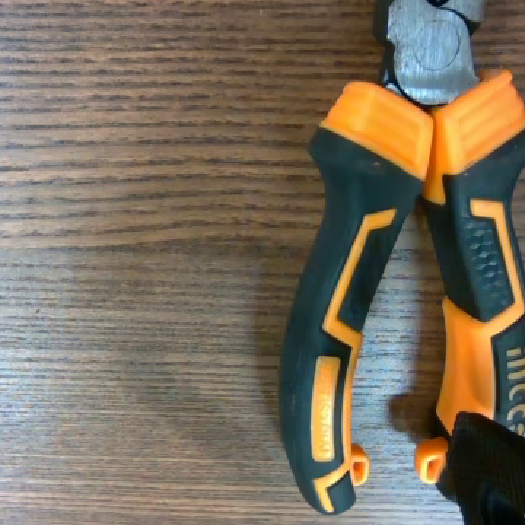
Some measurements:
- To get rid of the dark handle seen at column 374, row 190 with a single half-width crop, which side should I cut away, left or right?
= right
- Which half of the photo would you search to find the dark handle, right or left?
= right
